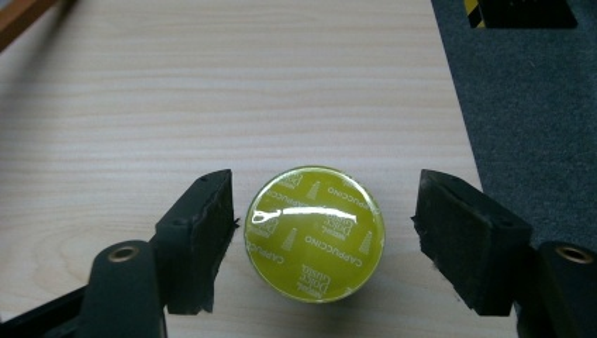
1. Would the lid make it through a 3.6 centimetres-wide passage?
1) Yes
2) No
2
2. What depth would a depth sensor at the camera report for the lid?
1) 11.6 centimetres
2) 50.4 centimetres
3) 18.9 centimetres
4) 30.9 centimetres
1
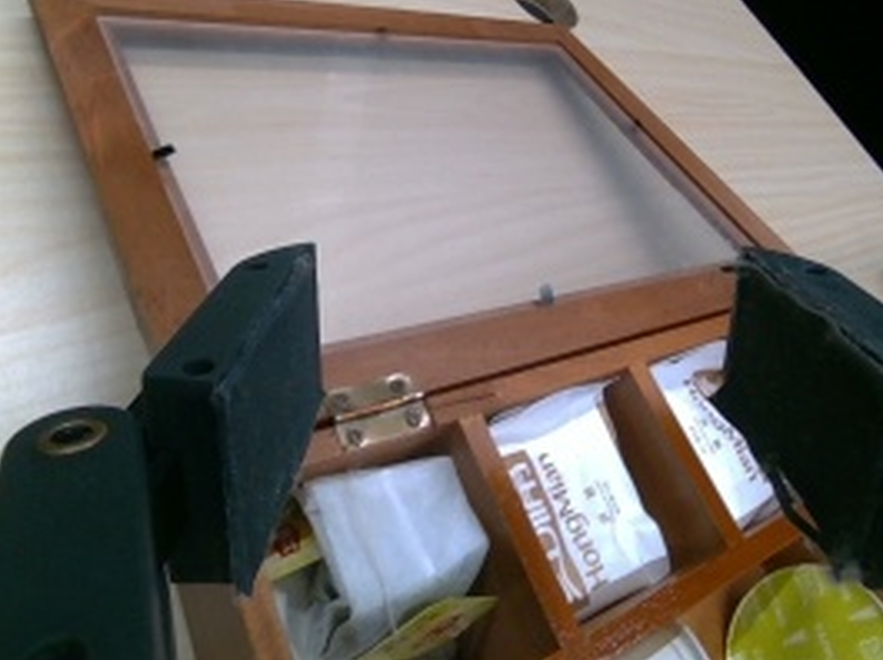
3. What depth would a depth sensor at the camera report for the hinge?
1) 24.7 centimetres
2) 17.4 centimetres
2
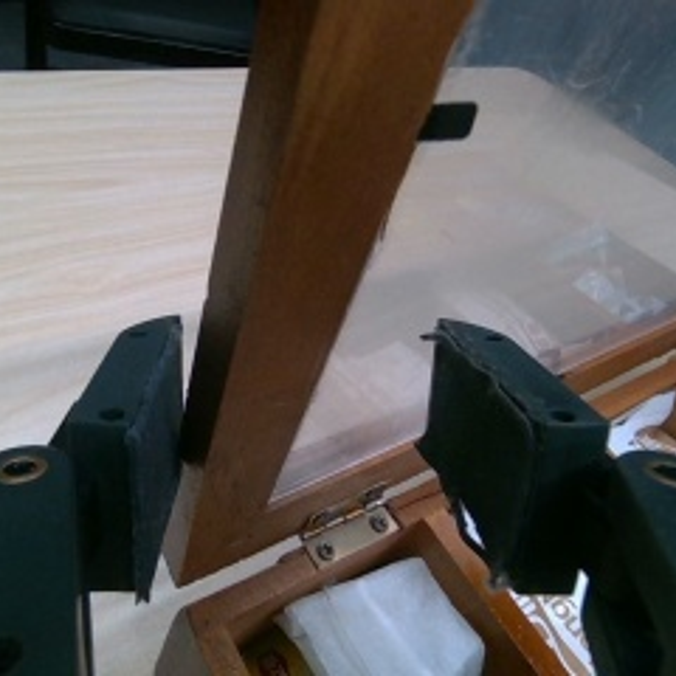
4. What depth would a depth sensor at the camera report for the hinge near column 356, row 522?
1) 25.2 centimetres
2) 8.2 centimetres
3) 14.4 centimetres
3
